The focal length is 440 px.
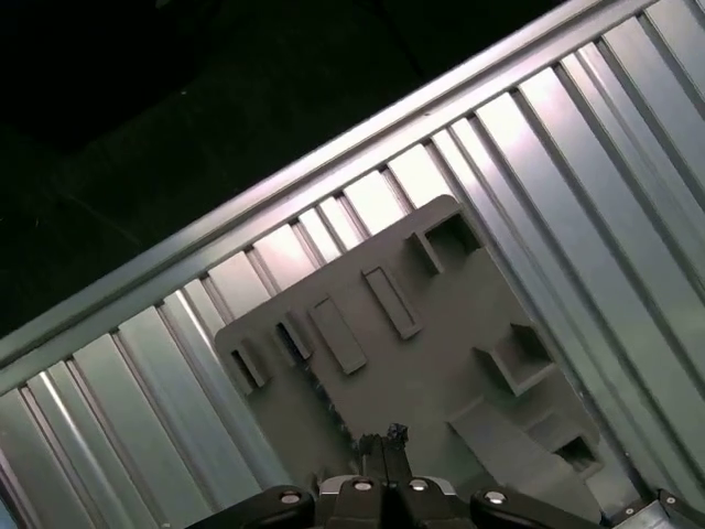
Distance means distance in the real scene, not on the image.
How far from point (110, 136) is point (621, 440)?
123.0cm

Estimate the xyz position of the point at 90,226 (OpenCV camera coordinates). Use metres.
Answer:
(-0.658, -0.112, 1.095)

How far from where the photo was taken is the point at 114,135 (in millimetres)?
1110

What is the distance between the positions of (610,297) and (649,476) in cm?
13.7

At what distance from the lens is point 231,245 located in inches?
12.98

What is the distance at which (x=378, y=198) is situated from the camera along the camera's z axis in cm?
33.2

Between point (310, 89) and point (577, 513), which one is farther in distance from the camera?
point (310, 89)

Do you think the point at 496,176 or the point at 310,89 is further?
the point at 310,89

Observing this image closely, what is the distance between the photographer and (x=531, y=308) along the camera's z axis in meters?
0.329

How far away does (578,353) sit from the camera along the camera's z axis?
0.328 meters

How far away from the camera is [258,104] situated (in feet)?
3.642

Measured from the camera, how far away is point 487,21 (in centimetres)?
111.9

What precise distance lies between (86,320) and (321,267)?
0.597 feet

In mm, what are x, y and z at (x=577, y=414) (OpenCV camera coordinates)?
(168, 107, 321)

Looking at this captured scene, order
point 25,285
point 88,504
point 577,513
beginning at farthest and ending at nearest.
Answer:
point 25,285
point 88,504
point 577,513

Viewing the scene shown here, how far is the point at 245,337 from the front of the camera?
31.7 cm

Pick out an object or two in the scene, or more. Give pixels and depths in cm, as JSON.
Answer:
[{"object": "grey fixture plate", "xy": [442, 320], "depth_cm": 32.0}]

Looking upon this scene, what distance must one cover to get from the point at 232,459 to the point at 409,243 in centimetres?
20.6
